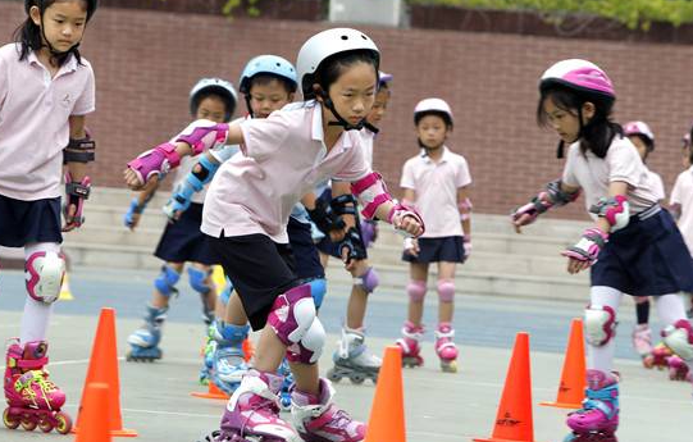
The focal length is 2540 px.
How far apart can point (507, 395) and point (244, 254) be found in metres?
2.80

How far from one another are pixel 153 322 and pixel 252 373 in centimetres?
795

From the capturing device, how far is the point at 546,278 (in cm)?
3656

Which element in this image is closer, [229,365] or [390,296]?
[229,365]

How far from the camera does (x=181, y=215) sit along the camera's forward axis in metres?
17.8

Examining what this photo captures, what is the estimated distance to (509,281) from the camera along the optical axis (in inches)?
1429

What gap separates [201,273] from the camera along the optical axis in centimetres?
1885

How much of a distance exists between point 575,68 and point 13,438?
11.5 ft

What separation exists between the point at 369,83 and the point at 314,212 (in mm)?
3726

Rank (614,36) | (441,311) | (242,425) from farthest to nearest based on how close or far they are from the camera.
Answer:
(614,36), (441,311), (242,425)

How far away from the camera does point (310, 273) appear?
43.8 feet

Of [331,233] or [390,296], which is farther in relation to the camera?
[390,296]

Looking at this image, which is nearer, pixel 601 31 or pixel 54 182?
pixel 54 182

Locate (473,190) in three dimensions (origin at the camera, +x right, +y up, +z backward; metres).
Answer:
(2.03, 0.49, -40.70)

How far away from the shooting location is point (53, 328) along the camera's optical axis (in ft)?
70.9

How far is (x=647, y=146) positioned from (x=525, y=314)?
844 centimetres

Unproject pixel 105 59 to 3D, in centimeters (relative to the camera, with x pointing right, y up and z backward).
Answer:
(-400, 268, -4217)

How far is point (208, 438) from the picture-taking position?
34.3ft

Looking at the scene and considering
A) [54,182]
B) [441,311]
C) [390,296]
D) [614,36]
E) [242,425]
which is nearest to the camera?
[242,425]

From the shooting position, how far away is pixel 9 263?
115 feet

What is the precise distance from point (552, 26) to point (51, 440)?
3027 cm

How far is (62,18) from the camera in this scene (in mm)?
11764

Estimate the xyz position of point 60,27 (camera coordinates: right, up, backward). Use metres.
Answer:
(-1.32, 0.90, -11.76)
